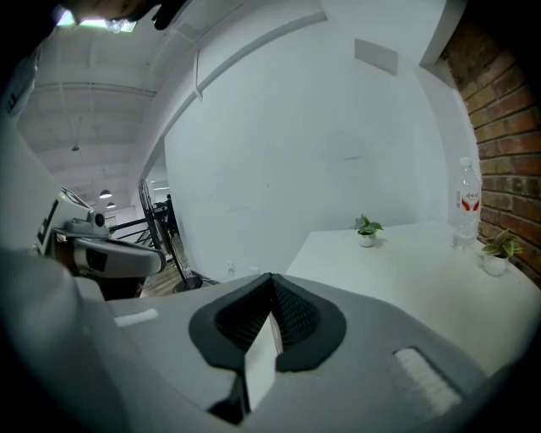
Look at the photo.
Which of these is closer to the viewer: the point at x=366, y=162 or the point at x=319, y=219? point at x=366, y=162
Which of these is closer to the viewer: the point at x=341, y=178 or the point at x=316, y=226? point at x=341, y=178
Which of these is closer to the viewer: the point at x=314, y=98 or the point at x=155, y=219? point at x=314, y=98
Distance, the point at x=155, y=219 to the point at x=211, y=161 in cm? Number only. 97.8
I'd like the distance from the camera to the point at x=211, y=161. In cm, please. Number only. 92.6
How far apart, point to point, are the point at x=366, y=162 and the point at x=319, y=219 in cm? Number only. 34.5
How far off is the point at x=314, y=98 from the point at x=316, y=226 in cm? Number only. 66.0
